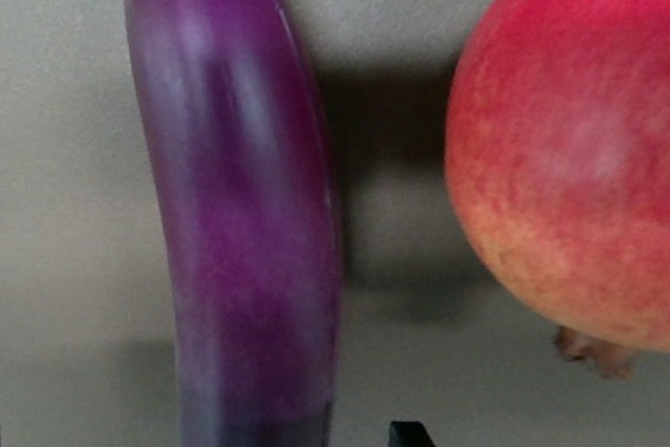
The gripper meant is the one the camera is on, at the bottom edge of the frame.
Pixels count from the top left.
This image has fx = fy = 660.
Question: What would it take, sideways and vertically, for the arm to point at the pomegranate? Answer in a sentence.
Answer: The alignment correction needed for the pomegranate in the end effector's frame is 3 in right and 3 in up.

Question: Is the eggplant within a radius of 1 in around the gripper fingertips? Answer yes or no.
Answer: No

